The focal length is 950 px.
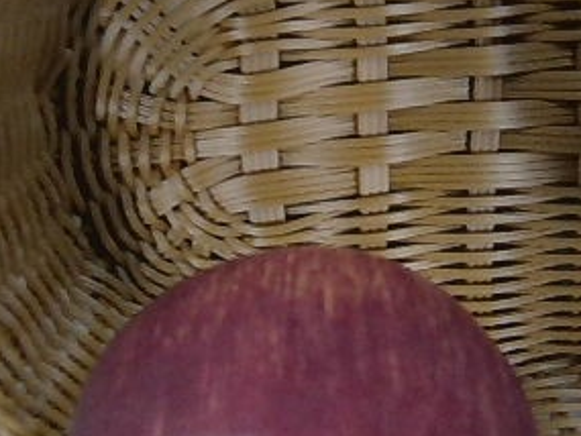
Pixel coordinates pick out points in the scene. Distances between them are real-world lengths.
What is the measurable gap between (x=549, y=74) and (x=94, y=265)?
147 millimetres

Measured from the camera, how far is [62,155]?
0.272 meters

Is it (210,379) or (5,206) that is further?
(5,206)

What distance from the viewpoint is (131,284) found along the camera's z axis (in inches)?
11.32

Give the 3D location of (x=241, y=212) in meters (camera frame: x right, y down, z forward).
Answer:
(-0.015, -0.002, 0.285)

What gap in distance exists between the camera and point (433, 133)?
0.939 feet

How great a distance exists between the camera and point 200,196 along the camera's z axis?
281 millimetres

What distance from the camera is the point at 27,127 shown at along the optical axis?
10.07 inches

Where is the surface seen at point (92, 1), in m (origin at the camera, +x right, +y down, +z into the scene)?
(-0.056, -0.061, 0.263)

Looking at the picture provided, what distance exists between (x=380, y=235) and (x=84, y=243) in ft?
0.294

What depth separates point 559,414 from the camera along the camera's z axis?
0.302 metres

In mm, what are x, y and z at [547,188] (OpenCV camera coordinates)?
(78, -9, 296)

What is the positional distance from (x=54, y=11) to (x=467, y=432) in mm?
166

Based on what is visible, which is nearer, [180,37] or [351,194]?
[180,37]

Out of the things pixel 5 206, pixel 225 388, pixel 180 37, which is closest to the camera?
pixel 225 388

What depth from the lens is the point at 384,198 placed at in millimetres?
289

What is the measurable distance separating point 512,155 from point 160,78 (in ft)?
0.356

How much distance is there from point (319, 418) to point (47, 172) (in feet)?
0.529

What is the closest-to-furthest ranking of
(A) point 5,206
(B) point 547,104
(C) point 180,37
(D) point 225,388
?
(D) point 225,388
(A) point 5,206
(C) point 180,37
(B) point 547,104

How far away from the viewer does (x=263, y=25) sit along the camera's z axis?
26.8 cm

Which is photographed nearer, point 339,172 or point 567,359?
point 339,172

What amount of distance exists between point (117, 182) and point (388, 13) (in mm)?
93

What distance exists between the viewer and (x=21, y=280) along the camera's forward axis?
249 millimetres
